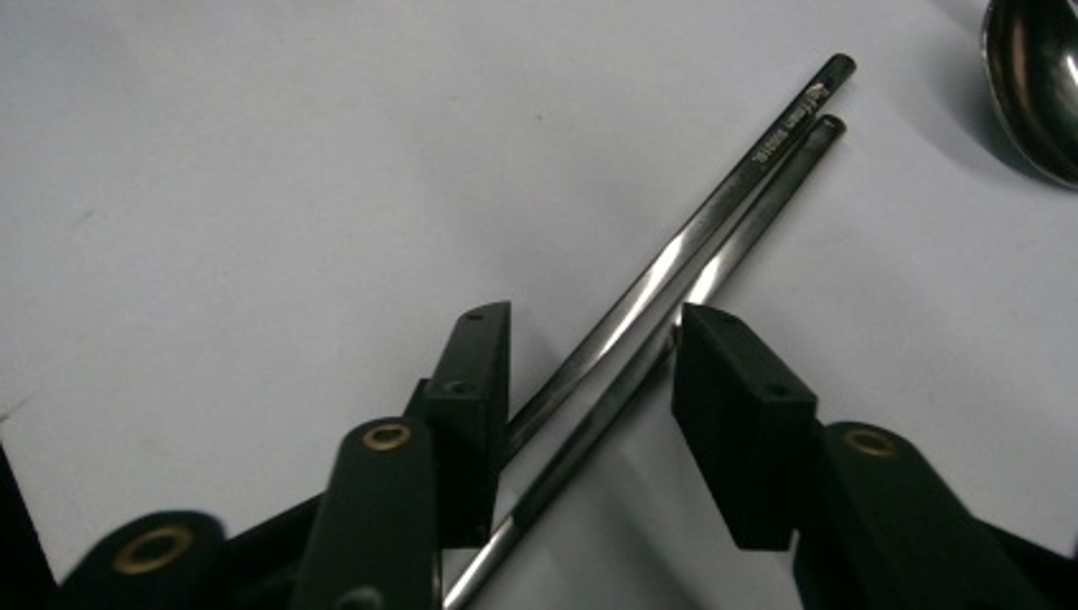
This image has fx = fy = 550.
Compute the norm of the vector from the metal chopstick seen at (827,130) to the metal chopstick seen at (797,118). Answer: 0.7 cm
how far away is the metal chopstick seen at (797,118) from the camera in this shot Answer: 13.0 cm
